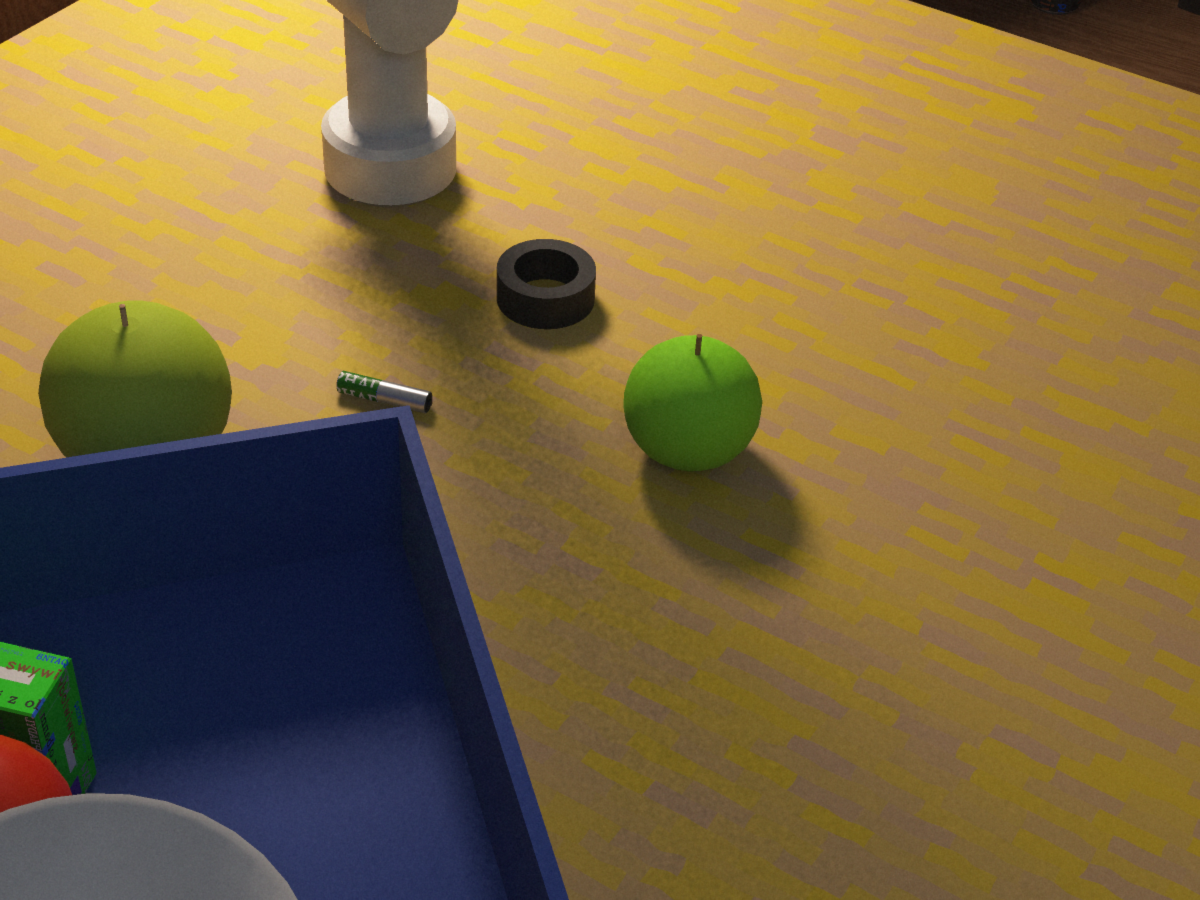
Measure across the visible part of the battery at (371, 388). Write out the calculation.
Real span ≈ 4.6 cm
Opposite edges: (337, 380), (431, 403)
Span in pixels = sqrt((431 - 337)^2 + (403 - 380)^2) = 97 px
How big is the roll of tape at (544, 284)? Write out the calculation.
Real span ≈ 4.8 cm
Opposite edges: (496, 284), (595, 284)
Span in pixels = 595 - 496 = 99 px
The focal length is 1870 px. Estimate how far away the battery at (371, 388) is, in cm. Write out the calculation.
Depth = focal length * real span / span in pixels = 1870 * 4.6 / 97 = 88.7 cm
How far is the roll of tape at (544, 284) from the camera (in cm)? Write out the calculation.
Depth = focal length * real span / span in pixels = 1870 * 4.8 / 99 = 90.7 cm
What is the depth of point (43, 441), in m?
0.837
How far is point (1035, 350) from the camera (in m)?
0.917
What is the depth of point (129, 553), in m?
0.755
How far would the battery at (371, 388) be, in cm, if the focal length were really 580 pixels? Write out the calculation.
Depth = focal length * real span / span in pixels = 580 * 4.6 / 97 = 27.5 cm
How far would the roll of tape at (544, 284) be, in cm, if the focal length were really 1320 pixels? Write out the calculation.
Depth = focal length * real span / span in pixels = 1320 * 4.8 / 99 = 64.0 cm
